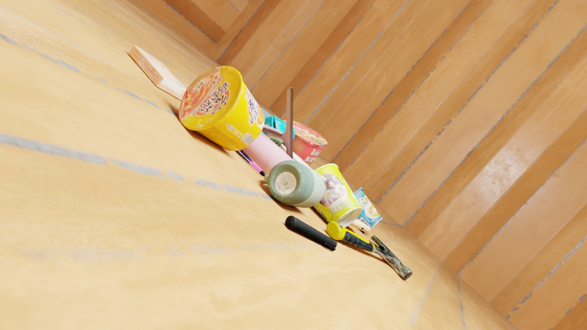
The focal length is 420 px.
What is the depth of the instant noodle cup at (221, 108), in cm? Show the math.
Edges: (186, 89), (262, 130)
True size ≈ 16.2 cm
Apparent size = sqrt((262 - 186)^2 + (130 - 89)^2) = 86 px
Depth = focal length * true size / apparent size = 420 * 16.2 / 86 = 79.1 cm
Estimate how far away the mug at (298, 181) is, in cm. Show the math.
Edges: (263, 181), (324, 181)
True size ≈ 11.7 cm
Apparent size = 324 - 263 = 61 px
Depth = focal length * true size / apparent size = 420 * 11.7 / 61 = 80.6 cm
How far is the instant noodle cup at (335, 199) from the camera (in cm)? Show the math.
Edges: (315, 169), (348, 225)
True size ≈ 14.8 cm
Apparent size = sqrt((348 - 315)^2 + (225 - 169)^2) = 65 px
Depth = focal length * true size / apparent size = 420 * 14.8 / 65 = 95.6 cm
